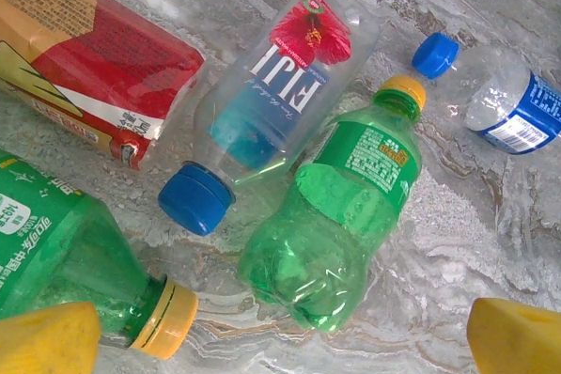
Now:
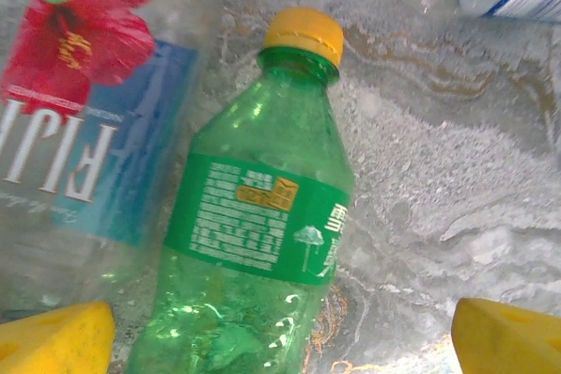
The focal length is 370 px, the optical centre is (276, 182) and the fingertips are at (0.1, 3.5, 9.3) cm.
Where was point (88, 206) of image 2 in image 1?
[299, 115]
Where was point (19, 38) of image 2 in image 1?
[287, 17]
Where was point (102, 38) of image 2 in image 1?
[327, 39]
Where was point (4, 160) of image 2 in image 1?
[263, 70]
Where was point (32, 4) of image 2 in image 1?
[297, 6]
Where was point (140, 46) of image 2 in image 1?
[344, 52]
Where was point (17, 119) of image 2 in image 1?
[274, 55]
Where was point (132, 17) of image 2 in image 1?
[345, 37]
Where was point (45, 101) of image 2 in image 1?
[290, 54]
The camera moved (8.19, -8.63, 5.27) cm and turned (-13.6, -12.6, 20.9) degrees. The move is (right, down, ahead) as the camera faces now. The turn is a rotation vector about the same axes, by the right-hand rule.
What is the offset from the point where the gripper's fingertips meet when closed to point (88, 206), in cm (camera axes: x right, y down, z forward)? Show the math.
In image 1: (299, 115)
Lens distortion: small
With the camera's turn undone = (299, 115) rotated by (13.6, 12.6, -20.9) degrees = (341, -4)
Disparity in x = 341 - 88 = 253 px
Pixels from centre = 341 - 276 = 65 px
Depth = (focal length × move right - pixels from centre × move ahead) / disparity = (370 × 8.19 - 65 × 5.27) / 253 = (3030.3 - 342.55) / 253 = 2687.75 / 253 = 10.6 cm
Right of the camera = (x - centre x) × depth / focal length = (88 - 276) × 10.6 / 370 = -5.4 cm
Down from the camera = (y - centre y) × depth / focal length = (206 - 182) × 10.6 / 370 = 0.7 cm
From the fingertips = (right, down, depth) - fingertips = (-5.4, 0.7, 10.6) - (0.1, 3.5, 9.3) = (-5.5, -2.8, 1.3) cm
Between the fingers? no
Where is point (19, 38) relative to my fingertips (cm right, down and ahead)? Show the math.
In image 1: (287, 17)
Lens distortion: small
With the camera's turn undone = (287, 17) rotated by (13.6, 12.6, -20.9) degrees = (288, -112)
Disparity in x = 288 - 19 = 269 px
Pixels from centre = 288 - 276 = 12 px
Depth = (focal length × move right - pixels from centre × move ahead) / disparity = (370 × 8.19 - 12 × 5.27) / 269 = (3030.3 - 63.24) / 269 = 2967.06 / 269 = 11.0 cm
Right of the camera ≈ -7.8 cm
Down from the camera ≈ -4.4 cm
From the fingertips = (right, down, depth) - fingertips = (-7.8, -4.4, 11.0) - (0.1, 3.5, 9.3) = (-7.9, -7.9, 1.7) cm
Between the fingers? no
